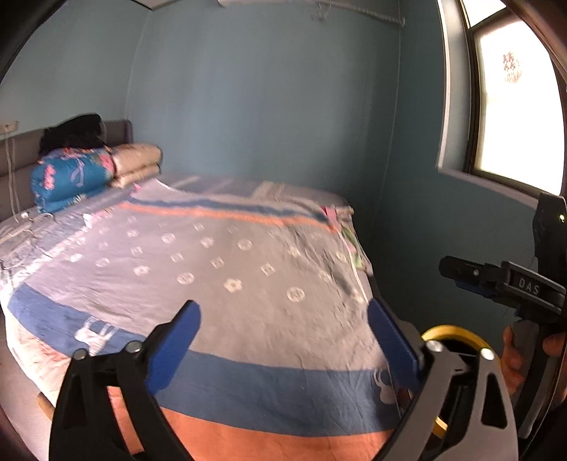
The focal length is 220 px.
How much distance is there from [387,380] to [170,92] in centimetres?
249.4

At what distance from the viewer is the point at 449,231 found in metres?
0.70

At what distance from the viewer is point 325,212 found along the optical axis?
0.95 meters

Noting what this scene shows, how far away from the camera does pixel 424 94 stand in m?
0.88

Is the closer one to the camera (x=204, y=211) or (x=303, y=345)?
(x=303, y=345)

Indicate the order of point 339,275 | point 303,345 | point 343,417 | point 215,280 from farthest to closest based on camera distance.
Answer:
1. point 339,275
2. point 215,280
3. point 303,345
4. point 343,417

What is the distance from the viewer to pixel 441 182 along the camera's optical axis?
0.79 meters

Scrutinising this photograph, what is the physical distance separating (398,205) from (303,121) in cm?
97.3

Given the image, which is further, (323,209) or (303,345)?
(323,209)

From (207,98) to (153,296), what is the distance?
183.0 centimetres

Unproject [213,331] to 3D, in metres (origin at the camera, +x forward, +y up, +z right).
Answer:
(0.393, -0.180, -0.139)

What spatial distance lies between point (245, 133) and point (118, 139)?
1446mm

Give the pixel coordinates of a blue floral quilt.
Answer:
(71, 173)

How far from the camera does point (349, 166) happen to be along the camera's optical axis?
163.9 centimetres

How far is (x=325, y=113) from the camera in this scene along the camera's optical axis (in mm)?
1495

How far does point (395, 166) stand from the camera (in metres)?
1.40

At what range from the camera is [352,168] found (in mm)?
1642

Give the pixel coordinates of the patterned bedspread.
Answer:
(230, 269)

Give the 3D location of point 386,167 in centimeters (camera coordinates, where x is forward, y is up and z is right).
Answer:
(158.2, 60.8, 84.8)
